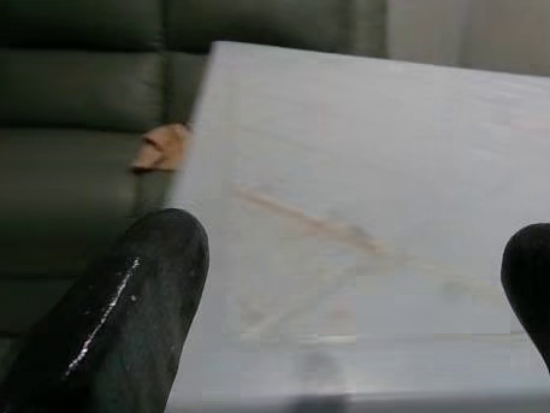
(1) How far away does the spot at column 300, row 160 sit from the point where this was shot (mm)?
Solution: 395
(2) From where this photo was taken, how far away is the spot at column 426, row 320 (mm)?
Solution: 221
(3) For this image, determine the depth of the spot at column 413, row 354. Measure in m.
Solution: 0.200
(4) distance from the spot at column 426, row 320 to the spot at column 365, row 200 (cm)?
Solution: 12.8
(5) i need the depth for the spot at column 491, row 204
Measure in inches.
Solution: 13.8
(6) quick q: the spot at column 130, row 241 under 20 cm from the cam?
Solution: Yes.
